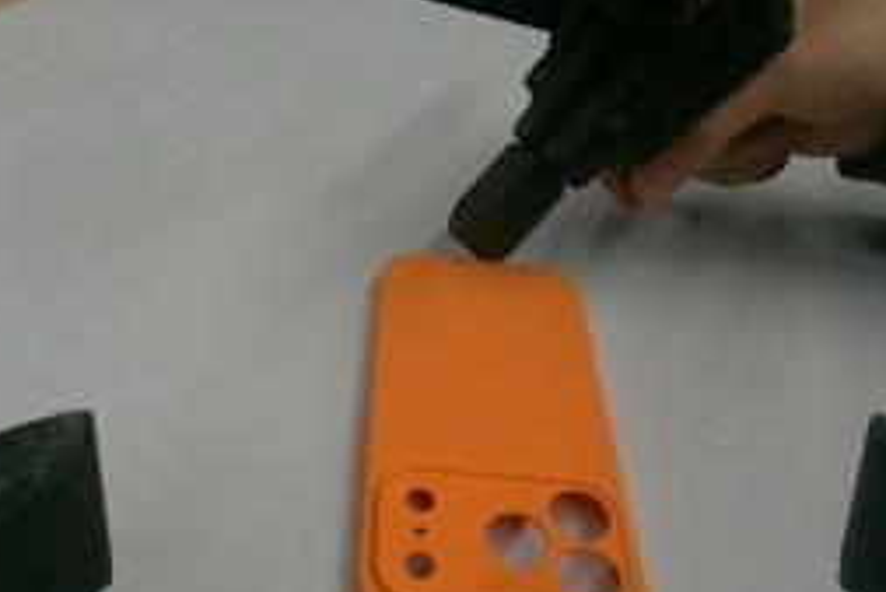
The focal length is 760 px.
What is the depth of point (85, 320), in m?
0.257
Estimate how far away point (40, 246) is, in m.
0.281
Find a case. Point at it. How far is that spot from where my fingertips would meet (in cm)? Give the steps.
Where the fingertips would meet: at (471, 439), depth ≈ 11.4 cm
Case: at (488, 443), depth ≈ 22.4 cm
Forward = object depth - fingertip depth = 22.4 - 11.4 = 11.0 cm
Right of the fingertips ≈ 1.4 cm
Down from the fingertips ≈ 0.8 cm
Total distance = √(forward² + right² + down²) = √(11.0² + 1.4² + 0.8²) = 11.1 cm
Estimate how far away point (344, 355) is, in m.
0.261
